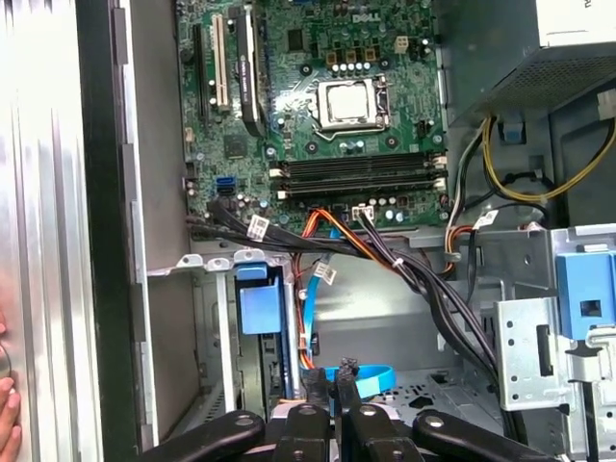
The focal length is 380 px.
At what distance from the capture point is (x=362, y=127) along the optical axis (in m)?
0.356

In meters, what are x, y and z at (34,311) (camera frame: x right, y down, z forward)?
(-0.274, 0.076, 0.376)

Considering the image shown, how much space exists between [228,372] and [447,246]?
0.221 metres

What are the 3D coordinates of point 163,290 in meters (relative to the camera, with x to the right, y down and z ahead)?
(-0.112, 0.042, 0.293)

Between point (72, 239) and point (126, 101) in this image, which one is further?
point (72, 239)

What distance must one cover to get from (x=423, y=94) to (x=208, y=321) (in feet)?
0.985

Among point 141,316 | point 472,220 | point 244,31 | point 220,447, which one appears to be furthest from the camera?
point 472,220

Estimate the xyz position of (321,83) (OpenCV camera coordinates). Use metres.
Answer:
(0.013, -0.143, 0.356)

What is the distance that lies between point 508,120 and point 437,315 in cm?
21.6

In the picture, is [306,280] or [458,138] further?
[458,138]

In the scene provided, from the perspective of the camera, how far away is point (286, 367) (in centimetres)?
22.4

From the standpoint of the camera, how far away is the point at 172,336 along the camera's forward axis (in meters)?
0.301

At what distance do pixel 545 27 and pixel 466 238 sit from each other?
15.7 centimetres

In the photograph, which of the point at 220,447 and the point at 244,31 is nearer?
the point at 220,447

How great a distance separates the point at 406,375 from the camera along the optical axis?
36.8 centimetres

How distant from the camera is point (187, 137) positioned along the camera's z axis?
0.357 meters

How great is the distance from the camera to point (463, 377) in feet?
1.167

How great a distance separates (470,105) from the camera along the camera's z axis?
318 millimetres

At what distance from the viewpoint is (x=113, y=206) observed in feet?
0.655

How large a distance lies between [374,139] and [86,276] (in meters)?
0.314

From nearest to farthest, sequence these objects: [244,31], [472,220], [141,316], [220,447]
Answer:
1. [220,447]
2. [141,316]
3. [244,31]
4. [472,220]

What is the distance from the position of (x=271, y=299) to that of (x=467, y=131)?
26.9 centimetres

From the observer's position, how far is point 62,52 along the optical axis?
1.255 ft
